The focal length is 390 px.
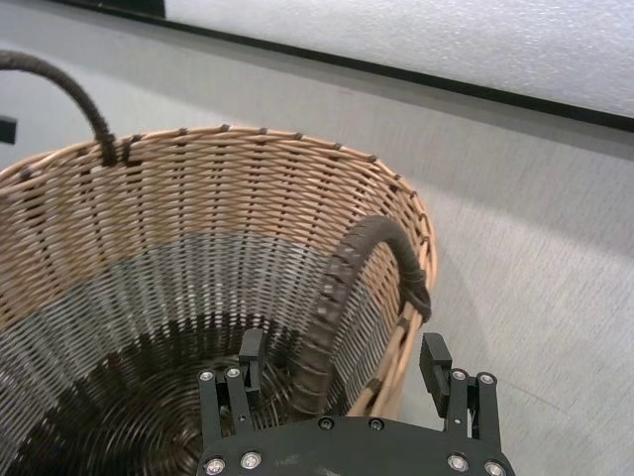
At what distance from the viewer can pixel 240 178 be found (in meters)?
0.412

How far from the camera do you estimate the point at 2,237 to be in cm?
28.9

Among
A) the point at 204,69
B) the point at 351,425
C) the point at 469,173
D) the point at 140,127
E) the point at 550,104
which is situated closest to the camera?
the point at 351,425

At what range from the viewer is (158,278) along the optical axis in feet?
1.413

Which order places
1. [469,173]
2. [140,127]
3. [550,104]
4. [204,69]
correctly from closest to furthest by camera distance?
[550,104] < [469,173] < [204,69] < [140,127]

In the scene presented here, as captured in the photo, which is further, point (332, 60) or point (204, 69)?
point (204, 69)

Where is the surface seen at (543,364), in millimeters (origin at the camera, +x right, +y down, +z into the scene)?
(291, 160, 498)

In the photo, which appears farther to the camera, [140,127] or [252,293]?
[140,127]

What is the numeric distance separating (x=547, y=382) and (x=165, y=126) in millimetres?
739

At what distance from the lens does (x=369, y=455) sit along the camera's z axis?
10.4cm

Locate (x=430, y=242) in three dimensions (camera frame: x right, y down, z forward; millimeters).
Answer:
(85, 2, 292)

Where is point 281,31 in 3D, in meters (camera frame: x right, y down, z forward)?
(-0.045, -0.266, 0.495)

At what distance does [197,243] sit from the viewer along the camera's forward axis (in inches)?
17.09

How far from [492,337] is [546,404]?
11.3cm

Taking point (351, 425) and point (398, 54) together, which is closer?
point (351, 425)

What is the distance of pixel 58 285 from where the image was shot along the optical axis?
1.142ft

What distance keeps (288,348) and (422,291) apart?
314 millimetres

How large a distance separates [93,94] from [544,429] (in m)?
1.000

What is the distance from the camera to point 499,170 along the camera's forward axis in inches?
17.07

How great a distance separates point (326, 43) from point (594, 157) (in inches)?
12.47

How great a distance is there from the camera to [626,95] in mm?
335

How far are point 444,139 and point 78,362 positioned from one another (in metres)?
0.468

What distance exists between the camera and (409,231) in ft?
1.113
